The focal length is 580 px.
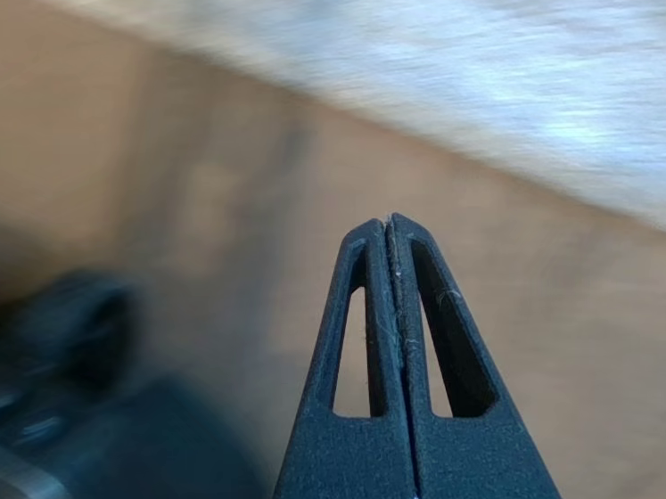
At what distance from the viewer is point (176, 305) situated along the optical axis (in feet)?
1.937

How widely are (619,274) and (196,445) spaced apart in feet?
1.461

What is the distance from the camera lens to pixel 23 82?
0.539 metres

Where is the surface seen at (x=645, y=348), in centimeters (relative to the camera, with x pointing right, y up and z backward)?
(25.5, -8.1, -46.0)

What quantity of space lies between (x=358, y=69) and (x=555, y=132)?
0.505 feet

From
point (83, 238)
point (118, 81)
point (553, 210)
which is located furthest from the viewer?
point (83, 238)

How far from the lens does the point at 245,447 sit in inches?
25.07

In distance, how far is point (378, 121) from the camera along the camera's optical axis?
45.2 cm

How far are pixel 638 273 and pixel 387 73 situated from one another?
0.815ft

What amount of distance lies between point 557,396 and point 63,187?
0.511 meters

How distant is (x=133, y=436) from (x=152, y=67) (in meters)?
0.347

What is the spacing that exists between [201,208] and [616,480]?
457mm

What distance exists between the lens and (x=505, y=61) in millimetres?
408

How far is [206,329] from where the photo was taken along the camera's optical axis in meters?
0.592

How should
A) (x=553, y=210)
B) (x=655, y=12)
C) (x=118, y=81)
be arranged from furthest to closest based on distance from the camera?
(x=118, y=81)
(x=553, y=210)
(x=655, y=12)

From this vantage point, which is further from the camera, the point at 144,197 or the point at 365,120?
the point at 144,197

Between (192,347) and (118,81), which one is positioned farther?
(192,347)

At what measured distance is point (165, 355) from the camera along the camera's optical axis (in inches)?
24.50

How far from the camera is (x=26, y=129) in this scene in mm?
560

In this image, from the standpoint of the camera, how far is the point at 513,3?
39.3 centimetres

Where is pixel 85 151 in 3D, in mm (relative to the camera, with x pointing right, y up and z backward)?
(-237, 93, -551)

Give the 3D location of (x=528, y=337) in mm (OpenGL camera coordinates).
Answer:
(168, -76, -487)

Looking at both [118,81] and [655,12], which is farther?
[118,81]
